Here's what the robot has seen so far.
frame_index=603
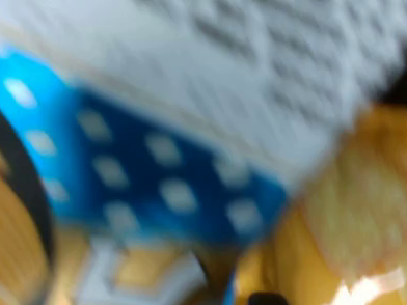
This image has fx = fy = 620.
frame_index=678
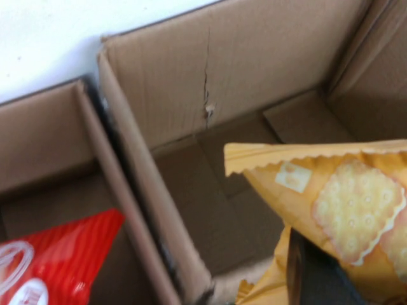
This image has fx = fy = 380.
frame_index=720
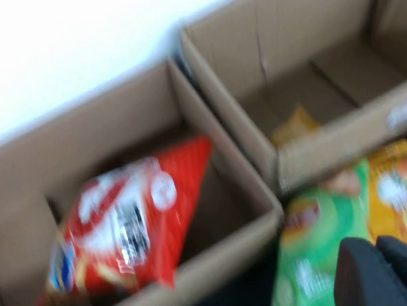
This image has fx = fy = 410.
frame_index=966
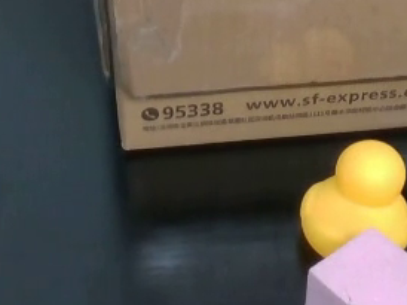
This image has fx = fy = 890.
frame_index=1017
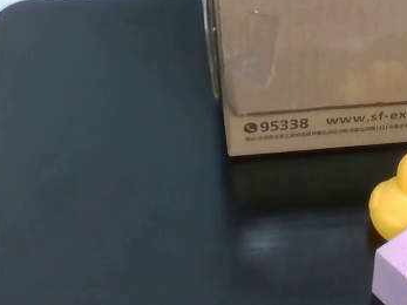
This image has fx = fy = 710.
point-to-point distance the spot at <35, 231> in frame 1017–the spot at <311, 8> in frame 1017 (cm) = 20.1
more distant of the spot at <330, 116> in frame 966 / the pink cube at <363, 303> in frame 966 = spot at <330, 116> in frame 966
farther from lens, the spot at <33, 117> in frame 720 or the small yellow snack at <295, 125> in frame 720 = small yellow snack at <295, 125> in frame 720
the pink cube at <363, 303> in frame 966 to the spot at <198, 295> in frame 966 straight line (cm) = 7.3
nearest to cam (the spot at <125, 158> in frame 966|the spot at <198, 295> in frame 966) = spot at <198, 295> in frame 966
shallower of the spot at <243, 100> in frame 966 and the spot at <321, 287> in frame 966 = spot at <321, 287> in frame 966
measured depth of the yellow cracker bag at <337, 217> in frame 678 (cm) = 8.1
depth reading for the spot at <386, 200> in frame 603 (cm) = 11.7
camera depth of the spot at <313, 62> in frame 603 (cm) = 8.5
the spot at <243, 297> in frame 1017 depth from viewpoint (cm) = 37.0
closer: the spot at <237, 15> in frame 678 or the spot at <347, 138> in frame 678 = spot at <237, 15> in frame 678
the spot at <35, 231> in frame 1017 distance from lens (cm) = 41.6
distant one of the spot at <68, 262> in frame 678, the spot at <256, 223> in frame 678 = spot at <256, 223> in frame 678
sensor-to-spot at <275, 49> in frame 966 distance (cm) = 40.3
